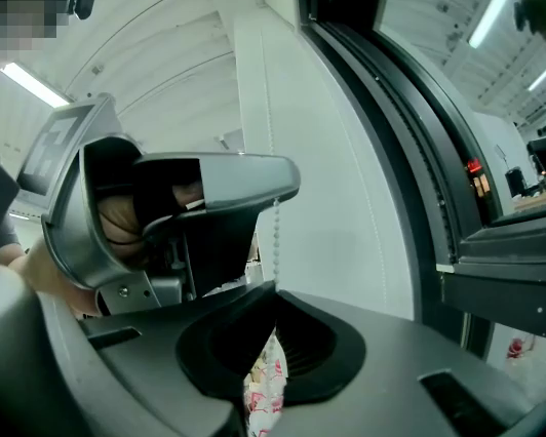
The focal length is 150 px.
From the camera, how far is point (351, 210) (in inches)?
9.09

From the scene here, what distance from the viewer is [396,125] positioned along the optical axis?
191mm

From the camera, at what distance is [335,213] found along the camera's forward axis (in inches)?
9.26

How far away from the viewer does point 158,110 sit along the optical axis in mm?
1278

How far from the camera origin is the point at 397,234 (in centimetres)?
21.4

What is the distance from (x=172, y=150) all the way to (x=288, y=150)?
2113 millimetres

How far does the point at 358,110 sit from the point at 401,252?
275mm

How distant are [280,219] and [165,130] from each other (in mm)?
2249

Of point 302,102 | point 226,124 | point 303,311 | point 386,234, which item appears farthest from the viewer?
point 226,124

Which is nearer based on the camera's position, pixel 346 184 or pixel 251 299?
pixel 251 299

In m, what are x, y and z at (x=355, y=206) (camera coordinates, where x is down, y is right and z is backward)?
(-0.018, 0.133, -0.231)

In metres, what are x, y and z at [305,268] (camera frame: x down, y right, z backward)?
(0.078, 0.050, -0.233)

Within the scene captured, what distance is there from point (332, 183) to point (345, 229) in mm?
78

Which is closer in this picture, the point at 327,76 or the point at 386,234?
the point at 386,234

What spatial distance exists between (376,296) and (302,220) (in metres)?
0.175

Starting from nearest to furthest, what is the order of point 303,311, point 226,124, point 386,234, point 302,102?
point 303,311 → point 386,234 → point 302,102 → point 226,124

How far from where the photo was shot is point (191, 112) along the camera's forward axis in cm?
145.7

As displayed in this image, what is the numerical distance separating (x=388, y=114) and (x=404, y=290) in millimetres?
301

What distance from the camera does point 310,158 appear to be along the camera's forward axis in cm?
25.5

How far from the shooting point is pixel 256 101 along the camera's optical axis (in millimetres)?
296

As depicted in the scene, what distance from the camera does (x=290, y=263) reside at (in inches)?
9.34

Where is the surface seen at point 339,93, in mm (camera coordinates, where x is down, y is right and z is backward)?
(-274, 145, -267)
